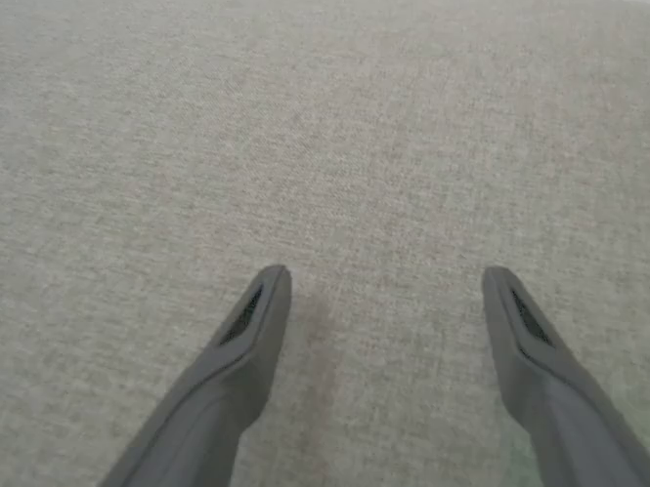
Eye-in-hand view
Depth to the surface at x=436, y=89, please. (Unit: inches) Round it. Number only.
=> 7
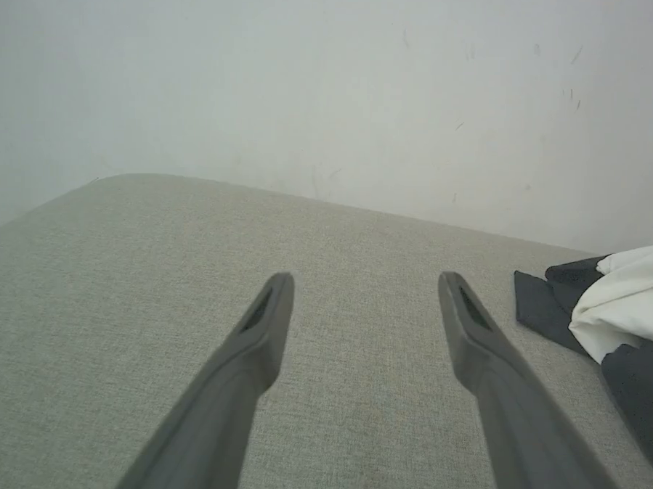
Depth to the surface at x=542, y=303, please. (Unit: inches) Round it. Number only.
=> 13
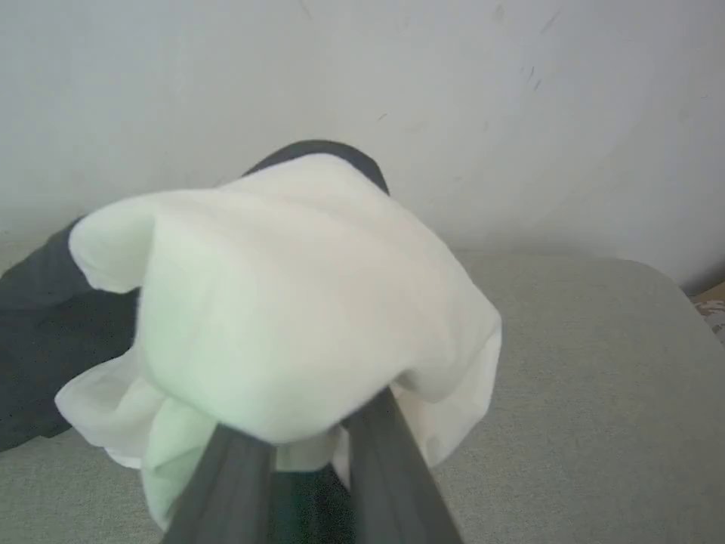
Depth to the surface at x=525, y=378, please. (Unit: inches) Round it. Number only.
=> 18
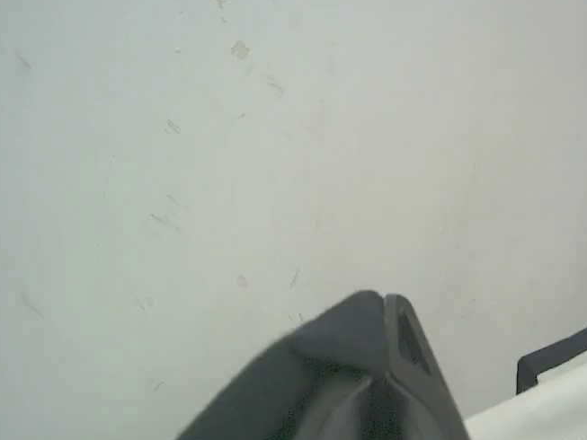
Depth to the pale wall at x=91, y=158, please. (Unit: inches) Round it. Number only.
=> 18
